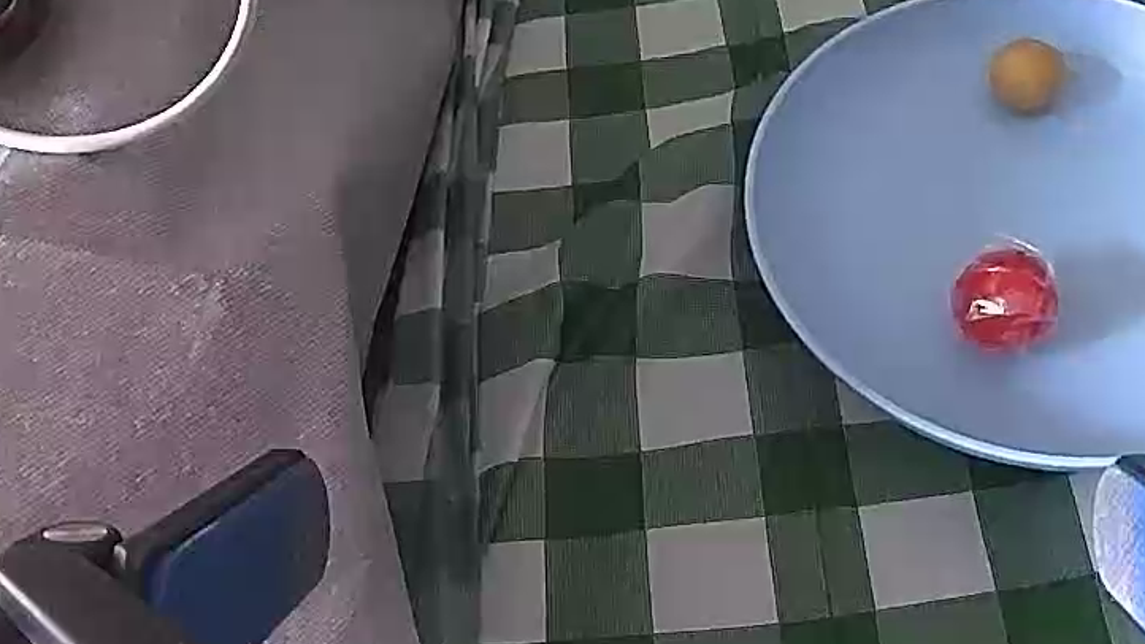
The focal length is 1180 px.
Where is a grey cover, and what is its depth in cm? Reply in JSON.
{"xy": [42, 311], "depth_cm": 21.1}
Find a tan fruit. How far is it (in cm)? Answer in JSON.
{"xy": [1025, 78], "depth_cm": 40.4}
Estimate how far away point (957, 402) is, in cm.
32.7
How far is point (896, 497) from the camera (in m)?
0.320
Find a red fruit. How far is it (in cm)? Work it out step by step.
Location: (1004, 295)
Opposite edges: (952, 307), (1057, 290)
Apparent size = sqrt((1057 - 952)**2 + (307 - 290)**2) = 106 px
Real size ~ 3.1 cm
Distance from the camera = focal length * real size / apparent size = 1180 * 3.1 / 106 = 34.5 cm
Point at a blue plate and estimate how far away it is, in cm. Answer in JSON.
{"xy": [866, 137], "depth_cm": 39.7}
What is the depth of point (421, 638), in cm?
26.0
